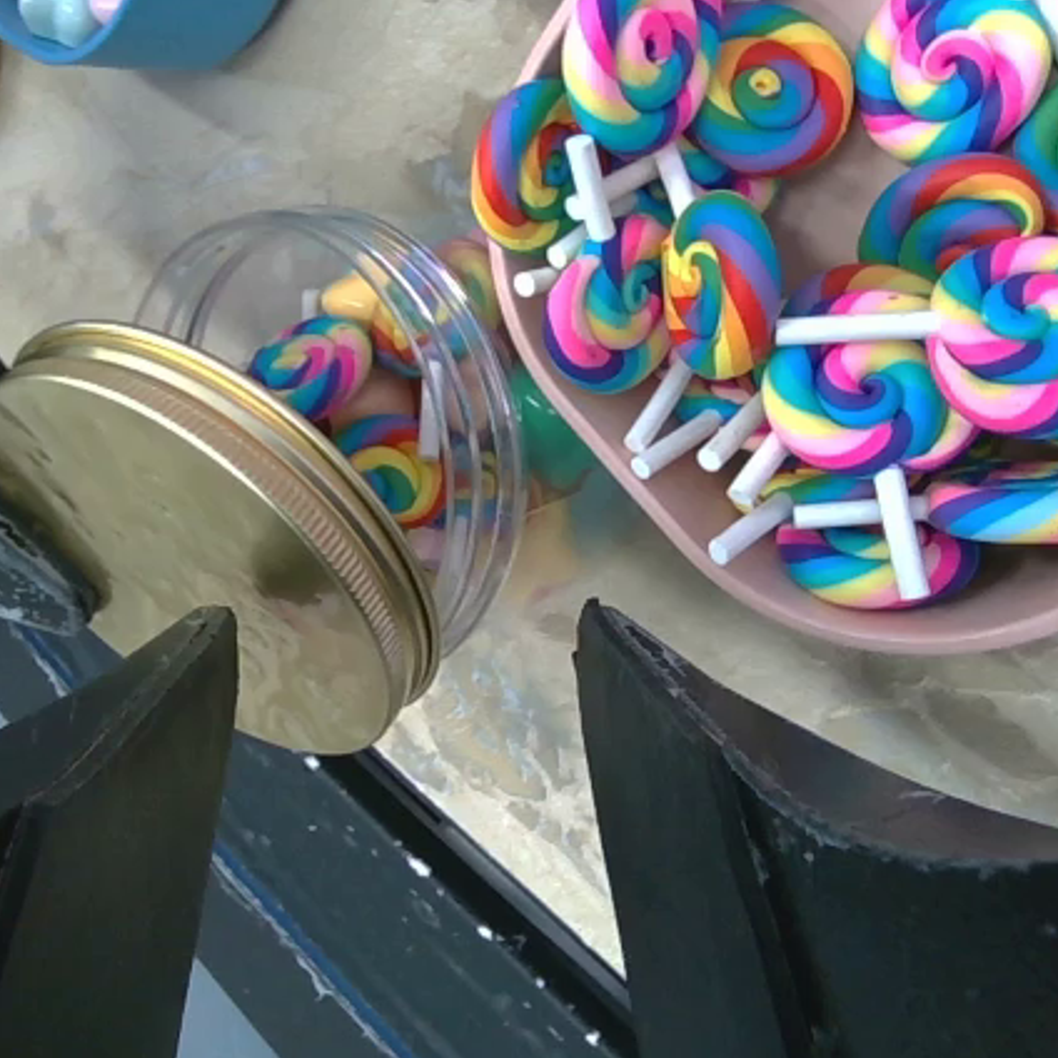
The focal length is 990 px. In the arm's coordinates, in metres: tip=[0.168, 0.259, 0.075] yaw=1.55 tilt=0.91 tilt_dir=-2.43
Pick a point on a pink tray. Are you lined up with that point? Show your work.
Pink tray: at (1031, 595)
Going straight down, the gripper lands at: (402, 622)
Error right in the image: about 0.077 m
Error up in the image: about 0.016 m
Image right, in the arm's axes = (cos(yaw), sin(yaw)) = (cos(1.55), sin(1.55)) = (0.021, 1.000)
Image up, in the arm's axes = (-sin(yaw), cos(yaw)) = (-1.000, 0.021)
Move = error right * image right + error up * image up = 0.077 * (0.021, 1.000) + 0.016 * (-1.000, 0.021) = (-0.014, 0.077) m
Goal = tip + move = (0.168, 0.259) + (-0.014, 0.077) = (0.154, 0.336) m
Length of the move = sqrt((-0.014)^2 + 0.077^2) = 0.078 m
Lined up (within 0.02 m)? 0.078 >= 0.02, so no
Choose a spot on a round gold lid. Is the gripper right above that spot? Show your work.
Round gold lid: at (195, 495)
Going straight down, the gripper lands at: (402, 622)
Error right in the image: about -0.017 m
Error up in the image: about 0.022 m
Image right, in the arm's axes = (cos(yaw), sin(yaw)) = (cos(1.55), sin(1.55)) = (0.021, 1.000)
Image up, in the arm's axes = (-sin(yaw), cos(yaw)) = (-1.000, 0.021)
Move = error right * image right + error up * image up = -0.017 * (0.021, 1.000) + 0.022 * (-1.000, 0.021) = (-0.022, -0.017) m
Goal = tip + move = (0.168, 0.259) + (-0.022, -0.017) = (0.146, 0.242) m
Length of the move = sqrt((-0.022)^2 + (-0.017)^2) = 0.028 m
Lined up (within 0.02 m)? 0.028 >= 0.02, so no
